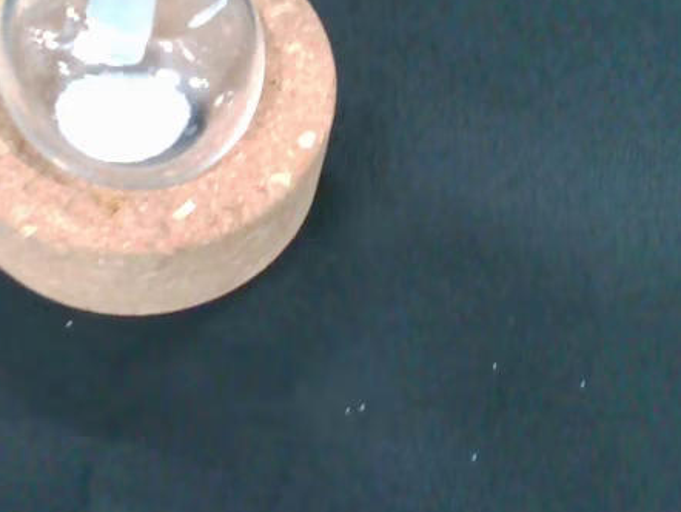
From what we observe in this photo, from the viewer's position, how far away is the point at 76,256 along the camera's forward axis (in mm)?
162

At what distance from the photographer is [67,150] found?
0.543ft

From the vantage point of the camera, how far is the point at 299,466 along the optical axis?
7.07 inches

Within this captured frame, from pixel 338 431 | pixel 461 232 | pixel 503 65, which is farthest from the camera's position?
pixel 503 65

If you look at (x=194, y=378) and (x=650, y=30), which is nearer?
(x=194, y=378)

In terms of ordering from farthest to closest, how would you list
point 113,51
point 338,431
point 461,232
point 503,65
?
point 503,65 > point 461,232 > point 338,431 > point 113,51

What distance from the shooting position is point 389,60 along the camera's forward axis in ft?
0.740

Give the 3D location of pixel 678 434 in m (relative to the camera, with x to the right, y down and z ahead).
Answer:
(0.067, 0.035, 0.194)

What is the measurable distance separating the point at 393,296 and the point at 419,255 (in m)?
0.012

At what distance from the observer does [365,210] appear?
206 mm

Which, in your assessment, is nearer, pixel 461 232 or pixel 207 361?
pixel 207 361

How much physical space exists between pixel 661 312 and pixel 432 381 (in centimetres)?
5.4

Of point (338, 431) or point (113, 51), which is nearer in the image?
point (113, 51)

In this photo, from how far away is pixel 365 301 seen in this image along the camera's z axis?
196 millimetres

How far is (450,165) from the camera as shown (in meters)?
0.215

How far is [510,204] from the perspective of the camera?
212 millimetres

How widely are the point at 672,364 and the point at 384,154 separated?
75 millimetres

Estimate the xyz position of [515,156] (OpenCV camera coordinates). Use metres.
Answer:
(0.040, -0.023, 0.218)

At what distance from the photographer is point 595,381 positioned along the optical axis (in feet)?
0.643

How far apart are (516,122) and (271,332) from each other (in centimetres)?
7.9

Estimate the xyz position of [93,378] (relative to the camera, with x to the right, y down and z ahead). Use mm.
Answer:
(-48, 24, 181)

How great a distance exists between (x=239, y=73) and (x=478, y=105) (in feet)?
0.234
